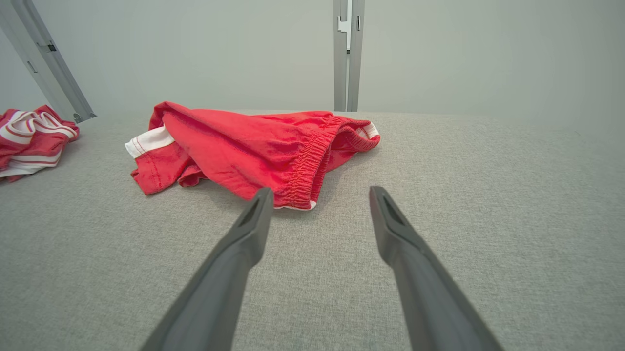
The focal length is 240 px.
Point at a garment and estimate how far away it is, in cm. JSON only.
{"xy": [274, 151], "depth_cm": 22.8}
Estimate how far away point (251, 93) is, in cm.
78.7
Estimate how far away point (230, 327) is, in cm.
6.5
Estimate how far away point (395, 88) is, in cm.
70.8
